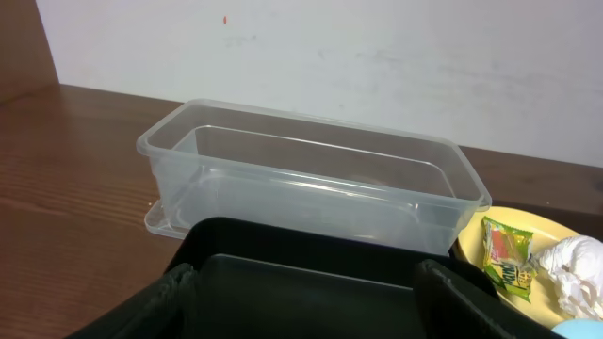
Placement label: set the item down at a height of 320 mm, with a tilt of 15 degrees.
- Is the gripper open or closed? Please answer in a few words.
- The gripper is open.
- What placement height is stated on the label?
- The stated placement height is 320 mm.
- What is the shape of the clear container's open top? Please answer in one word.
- Rectangular
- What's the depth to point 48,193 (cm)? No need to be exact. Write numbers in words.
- thirty-five centimetres
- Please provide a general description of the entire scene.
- Two open containers, one clear and one black, stand on a dark brown wooden surface in front of a pale wall. To the right, a yellow dish holds a small, colourful packet and a crumpled white item. Dark gripper parts are visible along the lower edge of the photo.
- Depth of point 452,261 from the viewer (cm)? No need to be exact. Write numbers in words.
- twenty-eight centimetres
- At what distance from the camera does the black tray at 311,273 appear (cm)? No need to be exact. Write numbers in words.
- thirty centimetres
